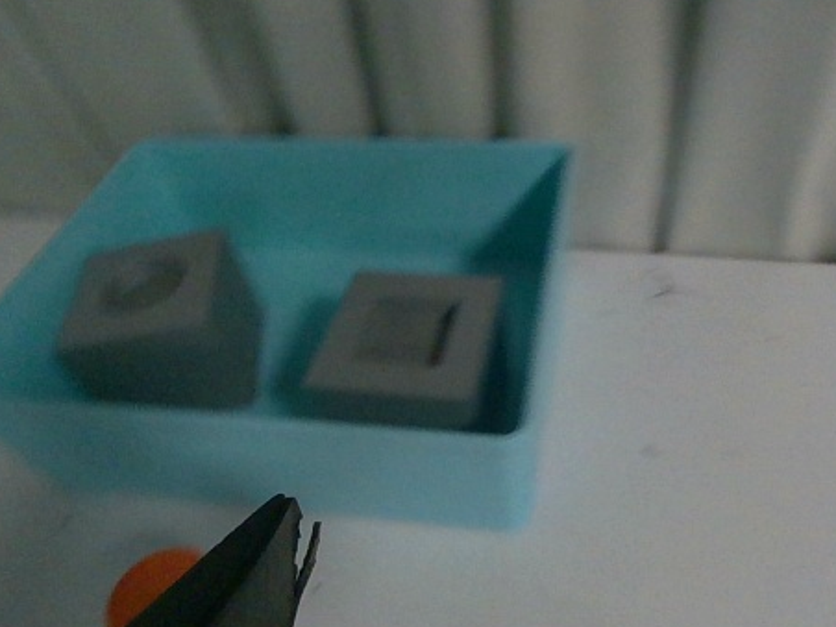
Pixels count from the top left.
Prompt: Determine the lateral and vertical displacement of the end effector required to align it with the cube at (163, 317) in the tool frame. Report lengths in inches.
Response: 7.9 in left, 5.0 in down

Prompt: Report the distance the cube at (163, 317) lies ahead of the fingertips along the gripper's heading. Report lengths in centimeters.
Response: ~28.4 cm

